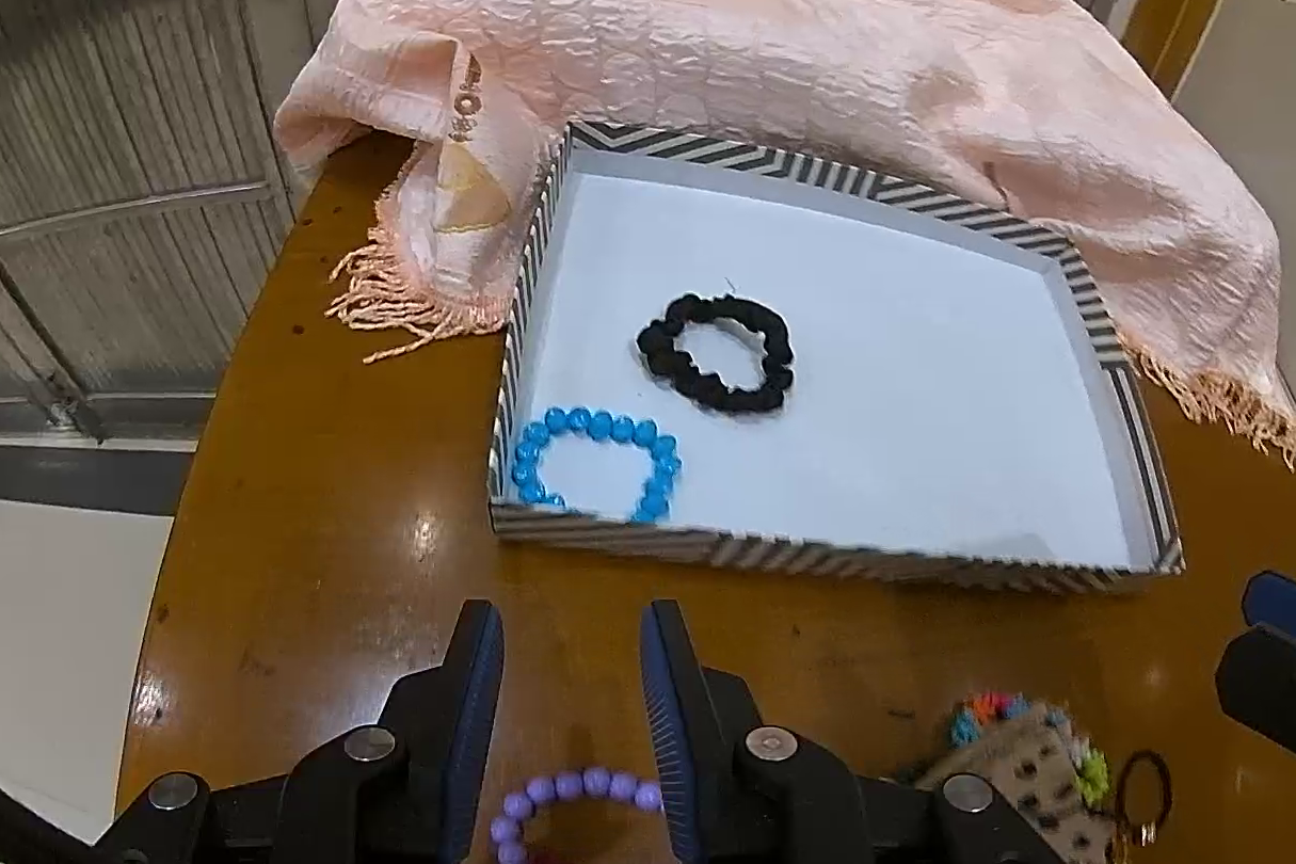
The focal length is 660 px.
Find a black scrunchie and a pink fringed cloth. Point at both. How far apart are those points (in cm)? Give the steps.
Black scrunchie: at (666, 358), depth ~ 27.4 cm
Pink fringed cloth: at (796, 8), depth ~ 29.1 cm
Offset across the image ~ 22.6 cm
Depth offset = 29.1 - 27.4 = 1.7 cm
Total distance = sqrt(offset across the image**2 + depth offset**2) = sqrt(22.6**2 + 1.7**2) = 22.7 cm
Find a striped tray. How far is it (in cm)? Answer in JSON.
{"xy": [1128, 542], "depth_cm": 25.4}
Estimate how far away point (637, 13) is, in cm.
27.3
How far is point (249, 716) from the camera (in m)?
0.205
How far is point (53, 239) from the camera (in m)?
0.725
